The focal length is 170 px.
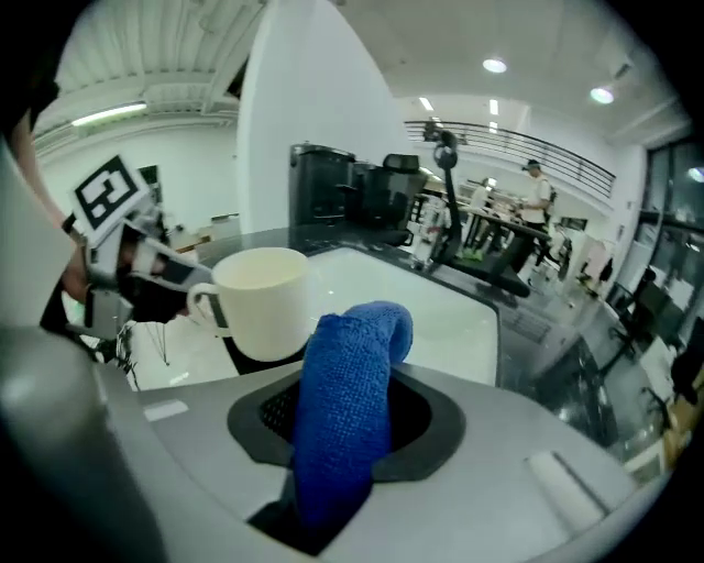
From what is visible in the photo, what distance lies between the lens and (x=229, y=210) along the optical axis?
129.01 inches

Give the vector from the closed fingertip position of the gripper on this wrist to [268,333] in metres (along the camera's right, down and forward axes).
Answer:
(-0.066, -0.003, 0.028)

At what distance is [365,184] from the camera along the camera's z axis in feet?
4.786

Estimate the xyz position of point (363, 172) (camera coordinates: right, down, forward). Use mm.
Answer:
(132, -1133, 1597)

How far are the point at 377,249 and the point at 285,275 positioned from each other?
0.393 metres

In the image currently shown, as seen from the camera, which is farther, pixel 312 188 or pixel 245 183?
pixel 312 188

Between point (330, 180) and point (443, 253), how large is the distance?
3.299ft

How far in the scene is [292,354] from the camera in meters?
0.160

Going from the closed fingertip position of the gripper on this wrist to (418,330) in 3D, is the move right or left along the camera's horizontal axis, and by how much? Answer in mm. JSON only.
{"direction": "right", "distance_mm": 110}

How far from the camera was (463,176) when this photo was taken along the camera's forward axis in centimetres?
406.2

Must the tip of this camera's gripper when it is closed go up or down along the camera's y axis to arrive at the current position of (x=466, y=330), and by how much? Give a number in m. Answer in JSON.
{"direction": "down", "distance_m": 0.034}

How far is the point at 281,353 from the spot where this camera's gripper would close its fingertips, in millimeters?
80

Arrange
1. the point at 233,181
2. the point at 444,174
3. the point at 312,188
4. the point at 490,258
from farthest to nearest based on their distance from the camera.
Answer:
the point at 233,181 → the point at 312,188 → the point at 490,258 → the point at 444,174

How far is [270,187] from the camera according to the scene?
0.787 metres

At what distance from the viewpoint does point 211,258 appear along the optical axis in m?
0.324

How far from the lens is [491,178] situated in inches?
140.66

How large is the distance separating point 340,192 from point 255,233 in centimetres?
101.9

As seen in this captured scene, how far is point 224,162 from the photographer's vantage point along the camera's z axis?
107.91 inches

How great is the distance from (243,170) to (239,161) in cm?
10.8

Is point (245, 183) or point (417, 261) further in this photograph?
point (245, 183)

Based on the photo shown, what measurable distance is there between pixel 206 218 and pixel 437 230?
4.446m

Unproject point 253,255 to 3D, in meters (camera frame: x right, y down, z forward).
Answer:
(-0.097, -0.022, 0.151)

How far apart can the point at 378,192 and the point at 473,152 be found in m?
4.945

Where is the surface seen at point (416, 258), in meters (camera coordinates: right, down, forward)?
(0.176, -0.051, 0.430)

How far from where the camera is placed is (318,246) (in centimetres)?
45.2

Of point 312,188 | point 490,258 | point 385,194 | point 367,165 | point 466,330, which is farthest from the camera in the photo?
point 367,165
